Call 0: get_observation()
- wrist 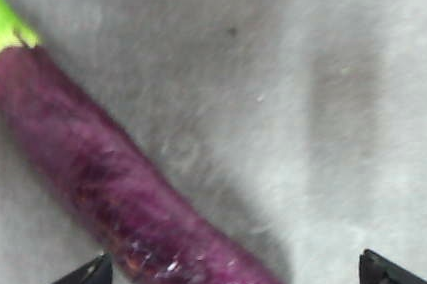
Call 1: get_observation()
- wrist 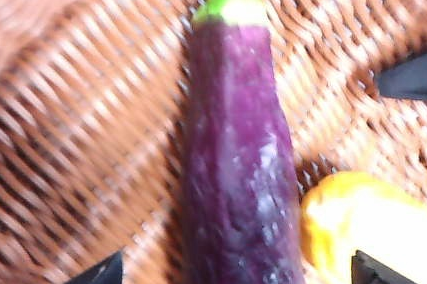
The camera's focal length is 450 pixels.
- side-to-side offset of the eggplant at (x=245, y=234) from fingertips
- right by 0.2 cm
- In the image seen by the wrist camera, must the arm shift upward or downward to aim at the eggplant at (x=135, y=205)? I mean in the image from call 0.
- up
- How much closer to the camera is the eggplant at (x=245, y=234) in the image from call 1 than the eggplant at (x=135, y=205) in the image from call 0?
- 3.5 cm
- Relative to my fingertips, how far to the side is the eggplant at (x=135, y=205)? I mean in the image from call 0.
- left by 3.3 cm
